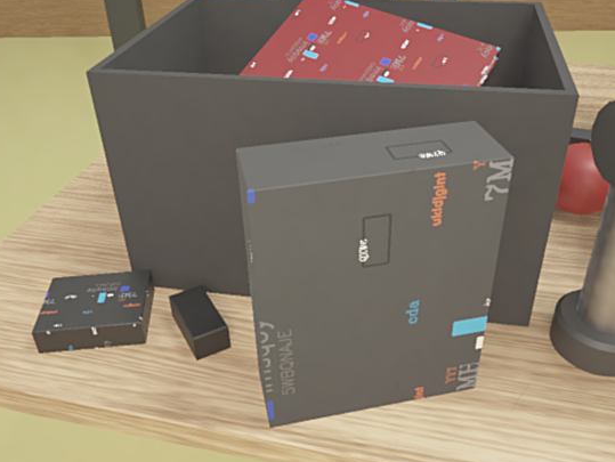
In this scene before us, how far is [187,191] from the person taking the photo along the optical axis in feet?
1.84

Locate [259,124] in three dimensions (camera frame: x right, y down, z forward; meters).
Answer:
(-0.039, -0.085, 0.509)

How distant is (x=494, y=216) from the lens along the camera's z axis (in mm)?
416

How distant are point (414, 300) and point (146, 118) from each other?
26.6 cm

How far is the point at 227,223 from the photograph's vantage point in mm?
570

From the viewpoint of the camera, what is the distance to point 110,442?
1.40 m

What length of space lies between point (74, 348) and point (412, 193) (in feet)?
1.12

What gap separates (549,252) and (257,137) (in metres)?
0.34

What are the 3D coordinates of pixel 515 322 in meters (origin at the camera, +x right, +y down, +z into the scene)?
(0.187, 0.082, 0.567)

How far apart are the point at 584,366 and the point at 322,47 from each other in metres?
0.37

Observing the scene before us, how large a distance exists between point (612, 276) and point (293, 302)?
250 mm

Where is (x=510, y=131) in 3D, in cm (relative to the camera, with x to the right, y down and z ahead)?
(15.2, -7.4, 47.0)

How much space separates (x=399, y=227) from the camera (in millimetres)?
404

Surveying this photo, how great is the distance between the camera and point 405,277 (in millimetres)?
429

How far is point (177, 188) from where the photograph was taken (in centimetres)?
56.0

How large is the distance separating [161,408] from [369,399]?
0.16 metres

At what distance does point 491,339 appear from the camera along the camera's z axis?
0.56 meters

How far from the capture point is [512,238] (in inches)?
20.49
